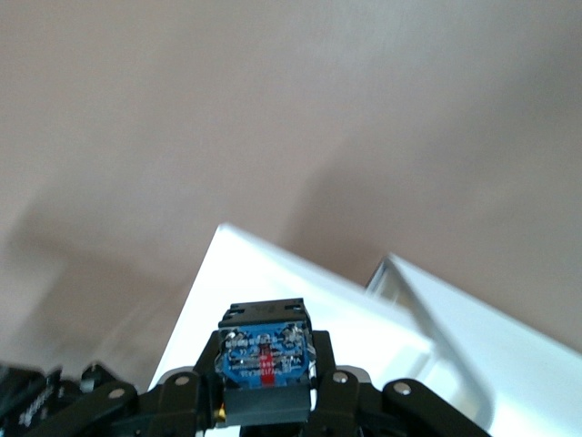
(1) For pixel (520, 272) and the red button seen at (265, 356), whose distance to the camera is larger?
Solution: pixel (520, 272)
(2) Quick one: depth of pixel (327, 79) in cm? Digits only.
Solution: 41.8
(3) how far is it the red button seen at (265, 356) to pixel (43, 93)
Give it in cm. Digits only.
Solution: 49.1
